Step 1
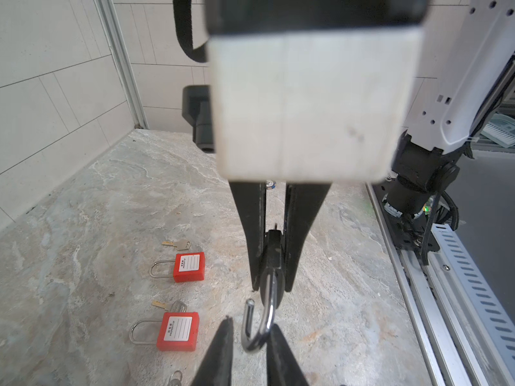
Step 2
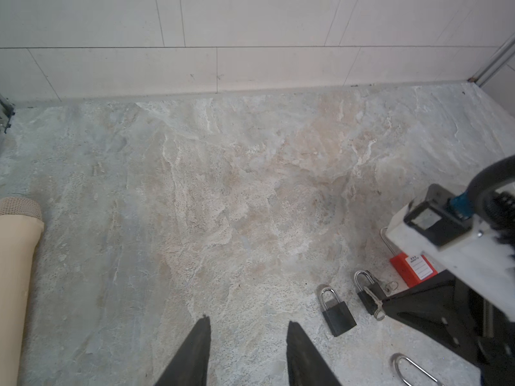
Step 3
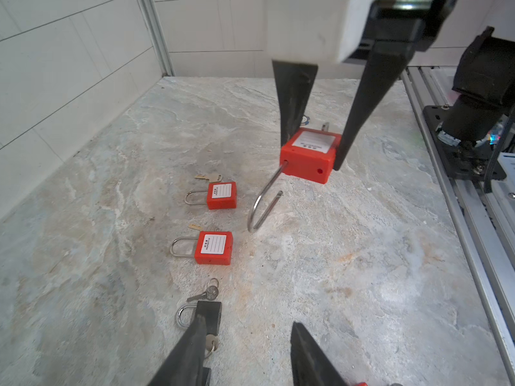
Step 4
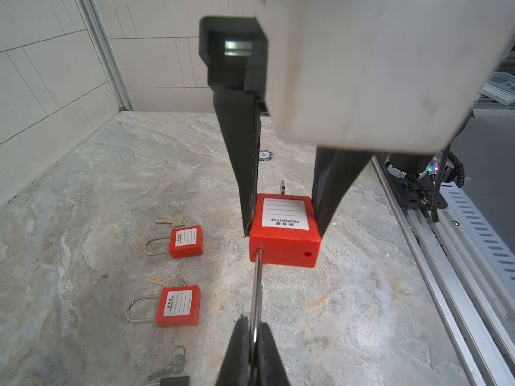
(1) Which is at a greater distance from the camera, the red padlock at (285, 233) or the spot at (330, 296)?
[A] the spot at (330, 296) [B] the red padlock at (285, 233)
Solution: A
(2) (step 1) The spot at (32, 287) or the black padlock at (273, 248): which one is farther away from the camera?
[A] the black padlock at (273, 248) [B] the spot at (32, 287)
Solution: B
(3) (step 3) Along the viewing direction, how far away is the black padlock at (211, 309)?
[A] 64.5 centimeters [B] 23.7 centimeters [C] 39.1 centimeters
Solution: B
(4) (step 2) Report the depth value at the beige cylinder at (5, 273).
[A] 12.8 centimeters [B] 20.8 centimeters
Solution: B
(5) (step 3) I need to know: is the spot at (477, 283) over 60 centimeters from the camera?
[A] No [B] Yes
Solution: A
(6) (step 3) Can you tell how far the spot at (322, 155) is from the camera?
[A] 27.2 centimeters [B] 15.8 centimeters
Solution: B
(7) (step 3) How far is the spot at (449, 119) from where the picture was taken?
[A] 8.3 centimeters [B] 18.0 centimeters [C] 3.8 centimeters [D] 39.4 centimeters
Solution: D
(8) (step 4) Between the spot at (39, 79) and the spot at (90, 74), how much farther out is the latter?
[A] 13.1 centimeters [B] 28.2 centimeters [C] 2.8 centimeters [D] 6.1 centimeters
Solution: A
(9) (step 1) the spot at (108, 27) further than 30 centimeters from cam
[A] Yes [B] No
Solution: A
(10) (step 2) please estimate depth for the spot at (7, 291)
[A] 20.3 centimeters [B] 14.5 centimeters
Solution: A
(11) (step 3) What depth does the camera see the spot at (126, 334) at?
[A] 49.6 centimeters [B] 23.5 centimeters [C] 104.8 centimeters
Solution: B
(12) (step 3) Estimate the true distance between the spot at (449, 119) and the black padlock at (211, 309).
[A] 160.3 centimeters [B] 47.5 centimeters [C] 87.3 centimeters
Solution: B
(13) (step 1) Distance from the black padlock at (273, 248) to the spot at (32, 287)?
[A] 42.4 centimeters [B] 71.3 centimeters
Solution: A
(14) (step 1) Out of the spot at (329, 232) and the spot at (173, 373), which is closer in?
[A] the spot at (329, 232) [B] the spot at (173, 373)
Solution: B
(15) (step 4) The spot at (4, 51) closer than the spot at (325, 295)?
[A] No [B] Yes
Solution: A
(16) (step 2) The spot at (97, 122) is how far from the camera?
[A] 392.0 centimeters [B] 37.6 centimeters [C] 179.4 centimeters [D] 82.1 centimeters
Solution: B
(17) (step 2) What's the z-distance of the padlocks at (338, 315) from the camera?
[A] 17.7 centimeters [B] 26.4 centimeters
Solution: B
